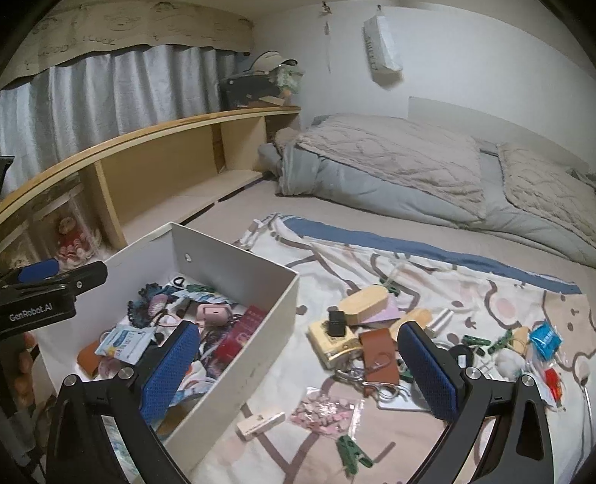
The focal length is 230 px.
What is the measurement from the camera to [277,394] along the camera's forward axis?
0.247 m

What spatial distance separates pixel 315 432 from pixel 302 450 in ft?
0.088

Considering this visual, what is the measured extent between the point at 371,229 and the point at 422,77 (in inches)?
32.50

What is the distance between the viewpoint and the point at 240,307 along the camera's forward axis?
1.196 ft

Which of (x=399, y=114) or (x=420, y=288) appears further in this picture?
(x=399, y=114)

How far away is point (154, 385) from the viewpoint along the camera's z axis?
59mm

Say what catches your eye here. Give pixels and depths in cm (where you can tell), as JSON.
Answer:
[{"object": "blue packet", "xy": [546, 340]}, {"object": "small white box", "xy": [260, 421], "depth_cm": 19.6}, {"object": "patterned cloth", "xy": [449, 283], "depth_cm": 37.2}, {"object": "yellow gadget", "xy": [336, 344], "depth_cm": 28.7}, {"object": "folded grey quilt", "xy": [393, 173], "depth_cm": 69.0}, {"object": "brown leather pouch", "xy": [377, 355], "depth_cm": 27.1}]

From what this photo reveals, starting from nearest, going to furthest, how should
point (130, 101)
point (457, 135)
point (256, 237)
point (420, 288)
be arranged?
point (420, 288)
point (256, 237)
point (130, 101)
point (457, 135)

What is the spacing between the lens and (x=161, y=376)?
64mm

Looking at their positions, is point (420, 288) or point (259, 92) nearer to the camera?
point (420, 288)

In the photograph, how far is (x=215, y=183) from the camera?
898mm

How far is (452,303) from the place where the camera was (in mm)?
339

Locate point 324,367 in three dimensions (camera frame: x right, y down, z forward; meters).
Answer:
(0.035, 0.168, 0.280)

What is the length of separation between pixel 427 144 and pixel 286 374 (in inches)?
33.35

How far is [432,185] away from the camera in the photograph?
64.4cm

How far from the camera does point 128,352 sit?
0.674ft

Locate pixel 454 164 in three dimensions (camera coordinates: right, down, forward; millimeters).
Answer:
(527, -273, 636)

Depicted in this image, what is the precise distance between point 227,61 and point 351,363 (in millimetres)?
1394
